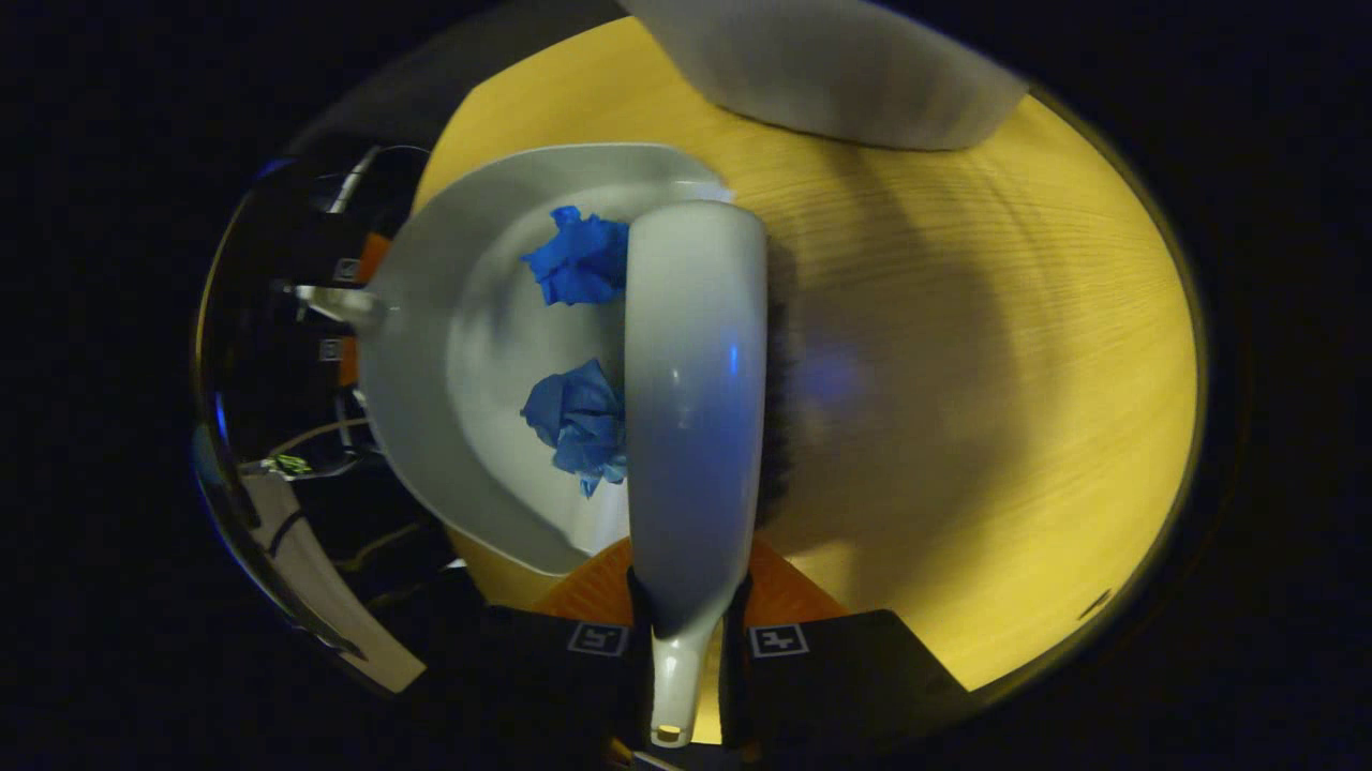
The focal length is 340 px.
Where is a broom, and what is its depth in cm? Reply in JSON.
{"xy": [694, 365], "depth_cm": 7.9}
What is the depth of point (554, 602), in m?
0.079
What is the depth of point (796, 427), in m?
0.123
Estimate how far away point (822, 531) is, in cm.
12.7
